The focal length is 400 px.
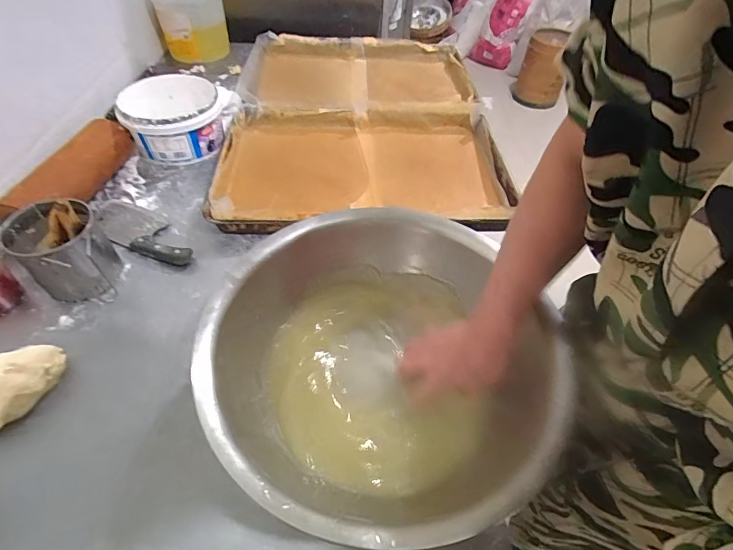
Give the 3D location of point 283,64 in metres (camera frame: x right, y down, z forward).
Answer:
(-0.245, -0.620, 1.175)

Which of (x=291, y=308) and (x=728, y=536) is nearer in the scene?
(x=728, y=536)

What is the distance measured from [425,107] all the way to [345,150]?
24.8 centimetres

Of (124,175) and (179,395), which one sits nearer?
(179,395)

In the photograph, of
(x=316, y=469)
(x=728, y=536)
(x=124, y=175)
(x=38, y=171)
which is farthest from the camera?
(x=124, y=175)

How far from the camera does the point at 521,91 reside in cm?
247.3

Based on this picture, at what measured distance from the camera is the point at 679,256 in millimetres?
187

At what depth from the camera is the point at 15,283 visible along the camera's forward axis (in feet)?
2.069

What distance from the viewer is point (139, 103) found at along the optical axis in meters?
0.862

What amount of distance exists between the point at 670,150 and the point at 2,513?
0.712 meters

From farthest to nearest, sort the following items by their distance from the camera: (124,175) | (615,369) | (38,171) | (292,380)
(124,175)
(38,171)
(292,380)
(615,369)

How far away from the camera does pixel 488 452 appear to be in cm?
48.7

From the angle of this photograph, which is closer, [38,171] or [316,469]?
[316,469]

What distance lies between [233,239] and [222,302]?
282mm

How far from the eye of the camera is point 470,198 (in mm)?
858

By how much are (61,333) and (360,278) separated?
45.7cm

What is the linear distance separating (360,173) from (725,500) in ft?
2.527

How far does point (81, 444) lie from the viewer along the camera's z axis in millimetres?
507

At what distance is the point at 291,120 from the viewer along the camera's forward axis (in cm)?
96.1

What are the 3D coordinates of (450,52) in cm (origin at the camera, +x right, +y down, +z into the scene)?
(25.1, -66.0, 118.7)

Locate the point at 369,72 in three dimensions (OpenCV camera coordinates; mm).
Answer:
(8, -578, 1143)

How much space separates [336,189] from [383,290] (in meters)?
0.301

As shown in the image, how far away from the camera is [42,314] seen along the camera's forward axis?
0.625 meters
